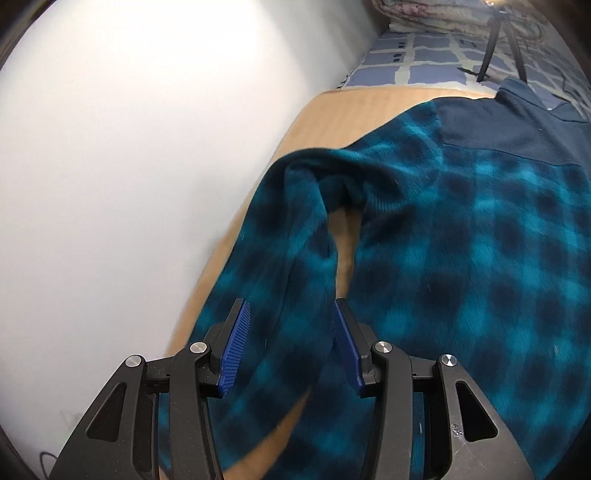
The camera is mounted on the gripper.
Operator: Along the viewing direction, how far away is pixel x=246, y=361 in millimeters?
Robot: 184 mm.
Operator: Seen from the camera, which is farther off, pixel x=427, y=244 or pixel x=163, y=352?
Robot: Pixel x=163, y=352.
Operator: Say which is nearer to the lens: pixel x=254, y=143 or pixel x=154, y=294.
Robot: Pixel x=154, y=294.
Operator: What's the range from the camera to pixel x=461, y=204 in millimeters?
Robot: 148 mm.
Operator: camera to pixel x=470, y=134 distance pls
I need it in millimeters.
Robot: 173 mm.
